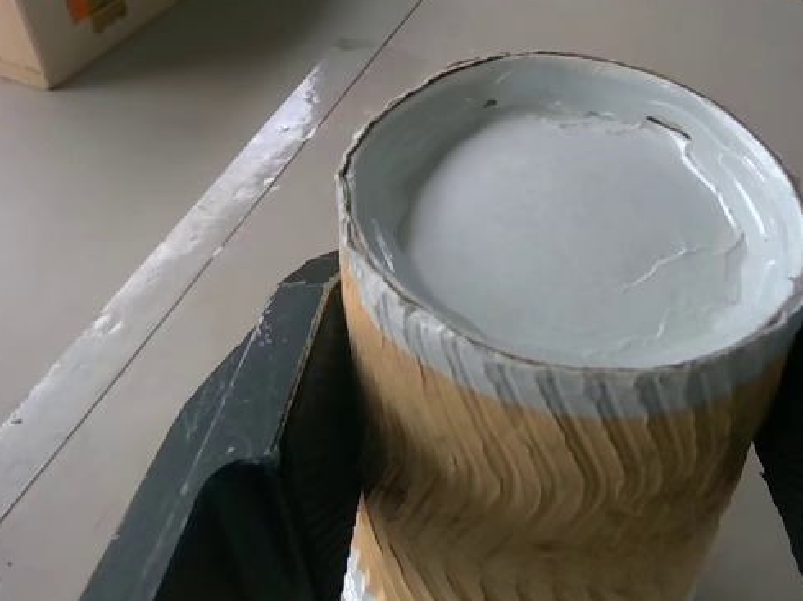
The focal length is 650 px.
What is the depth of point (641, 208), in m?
0.075
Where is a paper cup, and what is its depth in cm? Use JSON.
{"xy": [579, 253], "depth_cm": 7.0}
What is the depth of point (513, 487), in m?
0.060
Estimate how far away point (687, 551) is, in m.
0.073
